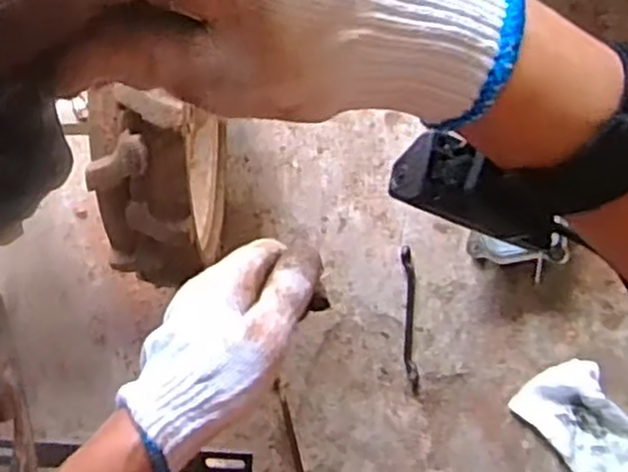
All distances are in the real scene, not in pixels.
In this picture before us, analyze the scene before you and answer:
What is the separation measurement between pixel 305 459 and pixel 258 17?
2.215ft

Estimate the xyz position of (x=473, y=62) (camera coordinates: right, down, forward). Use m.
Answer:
(0.050, -0.056, 0.232)

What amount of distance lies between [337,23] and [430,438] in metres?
0.682

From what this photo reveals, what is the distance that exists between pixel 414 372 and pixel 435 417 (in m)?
0.053

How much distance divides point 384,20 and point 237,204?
636 mm

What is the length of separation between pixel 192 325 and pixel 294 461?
426 mm

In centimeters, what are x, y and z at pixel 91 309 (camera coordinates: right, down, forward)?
(-25.9, 8.5, 80.6)

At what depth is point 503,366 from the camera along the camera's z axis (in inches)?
33.56

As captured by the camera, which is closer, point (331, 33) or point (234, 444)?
point (331, 33)

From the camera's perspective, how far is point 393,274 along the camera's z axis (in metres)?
0.846

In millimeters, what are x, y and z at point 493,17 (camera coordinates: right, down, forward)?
(57, -71, 234)

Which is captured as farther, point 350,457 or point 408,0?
point 350,457

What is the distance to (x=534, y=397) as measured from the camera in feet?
2.700

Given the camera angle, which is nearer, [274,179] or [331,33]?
[331,33]

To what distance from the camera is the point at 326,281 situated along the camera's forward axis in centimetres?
84.2

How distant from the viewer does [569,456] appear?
0.817 m

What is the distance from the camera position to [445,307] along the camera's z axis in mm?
852

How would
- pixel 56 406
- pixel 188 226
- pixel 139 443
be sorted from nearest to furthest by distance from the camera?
pixel 139 443
pixel 188 226
pixel 56 406

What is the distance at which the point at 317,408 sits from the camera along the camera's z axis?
2.679 ft

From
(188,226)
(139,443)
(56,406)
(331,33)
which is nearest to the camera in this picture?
(331,33)

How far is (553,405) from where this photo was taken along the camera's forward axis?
820 millimetres

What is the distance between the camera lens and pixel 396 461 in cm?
81.4

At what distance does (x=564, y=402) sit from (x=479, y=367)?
0.092m
